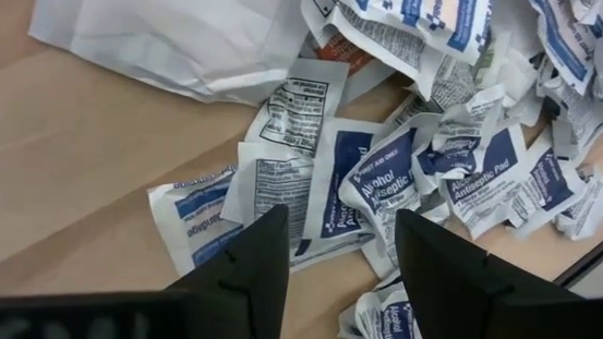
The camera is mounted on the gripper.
Approach-axis distance from fingertips to the packets seen at <400, 180>, please. Give it in centimeters. Roughly is fine. 3 cm
Identify whether the packets seen at <400, 180> is left or right of the gripper in the image. right
